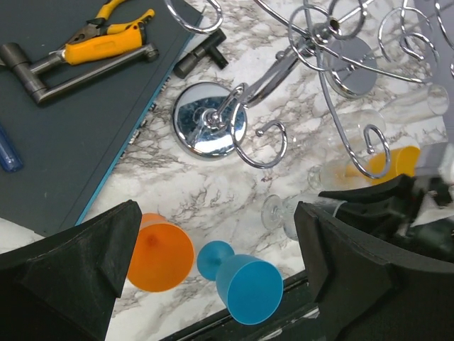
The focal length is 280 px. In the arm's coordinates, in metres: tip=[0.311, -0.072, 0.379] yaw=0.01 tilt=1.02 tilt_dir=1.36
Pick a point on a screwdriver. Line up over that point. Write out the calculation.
Screwdriver: at (11, 163)
Going straight down, the gripper lands at: (154, 206)
Gap right in the image ≈ -0.196 m
Gap up in the image ≈ 0.057 m
Image right, in the arm's axes = (cos(yaw), sin(yaw)) = (cos(0.01), sin(0.01)) = (1.000, 0.010)
Image up, in the arm's axes = (-sin(yaw), cos(yaw)) = (-0.010, 1.000)
Move = gap right × image right + gap up × image up = -0.196 × (1.000, 0.010) + 0.057 × (-0.010, 1.000) = (-0.197, 0.055) m
New position = tip + move = (0.311, -0.072) + (-0.197, 0.055) = (0.114, -0.017) m
Length of the move = √((-0.197)² + 0.055²) = 0.205 m
Lined up to begin with (within 0.02 m)? 0.205 ≥ 0.02, so no
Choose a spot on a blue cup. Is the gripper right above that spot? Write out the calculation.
Blue cup: at (250, 284)
Going straight down, the gripper lands at: (154, 206)
Gap right in the image ≈ 0.134 m
Gap up in the image ≈ -0.117 m
Image right, in the arm's axes = (cos(yaw), sin(yaw)) = (cos(0.01), sin(0.01)) = (1.000, 0.010)
Image up, in the arm's axes = (-sin(yaw), cos(yaw)) = (-0.010, 1.000)
Move = gap right × image right + gap up × image up = 0.134 × (1.000, 0.010) + (-0.117) × (-0.010, 1.000) = (0.135, -0.116) m
New position = tip + move = (0.311, -0.072) + (0.135, -0.116) = (0.446, -0.188) m
Length of the move = √(0.135² + (-0.116)²) = 0.178 m
Lined up (within 0.02 m)? 0.178 ≥ 0.02, so no
